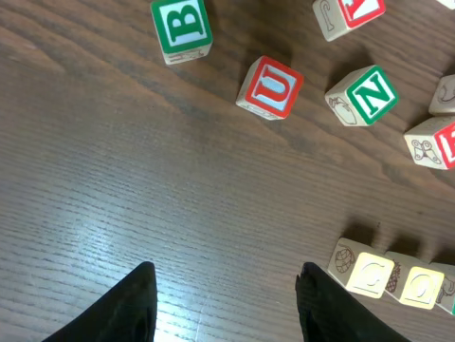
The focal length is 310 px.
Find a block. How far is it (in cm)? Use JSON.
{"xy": [179, 15], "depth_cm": 17.7}
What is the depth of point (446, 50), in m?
0.238
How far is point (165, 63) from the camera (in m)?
0.208
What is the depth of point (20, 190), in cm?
20.5
